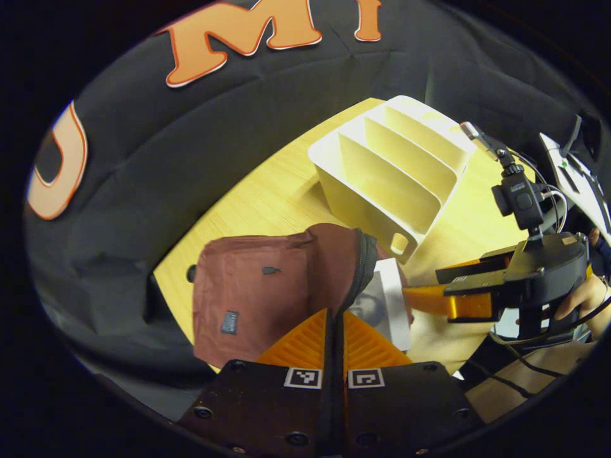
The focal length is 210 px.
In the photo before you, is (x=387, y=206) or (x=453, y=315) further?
(x=387, y=206)

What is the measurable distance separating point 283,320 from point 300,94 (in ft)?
1.758

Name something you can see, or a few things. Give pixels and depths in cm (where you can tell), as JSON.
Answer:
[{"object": "white book", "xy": [384, 305]}, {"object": "cream bookshelf", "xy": [387, 172], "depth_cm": 33.0}, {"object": "maroon schoolbag", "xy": [253, 292], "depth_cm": 34.1}, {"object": "wooden table", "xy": [279, 197], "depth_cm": 50.5}]

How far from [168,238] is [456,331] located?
0.716 metres

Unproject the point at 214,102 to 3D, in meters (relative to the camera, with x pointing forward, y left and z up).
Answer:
(0.270, 0.171, 0.256)

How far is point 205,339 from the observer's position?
28.7cm

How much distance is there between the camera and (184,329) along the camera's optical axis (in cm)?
38.4

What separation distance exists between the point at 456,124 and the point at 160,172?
2.172ft

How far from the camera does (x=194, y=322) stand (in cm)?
30.7

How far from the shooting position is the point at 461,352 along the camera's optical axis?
0.238 meters

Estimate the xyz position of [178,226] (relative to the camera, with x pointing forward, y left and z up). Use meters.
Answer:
(0.463, 0.337, 0.009)

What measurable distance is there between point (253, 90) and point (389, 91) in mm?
624

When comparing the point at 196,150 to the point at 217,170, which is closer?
the point at 196,150

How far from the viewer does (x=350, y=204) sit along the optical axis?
1.127ft

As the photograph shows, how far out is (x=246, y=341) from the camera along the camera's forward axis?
0.971ft

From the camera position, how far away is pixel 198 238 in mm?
496

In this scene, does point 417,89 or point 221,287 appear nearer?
point 221,287

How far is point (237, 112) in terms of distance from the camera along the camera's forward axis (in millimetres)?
326
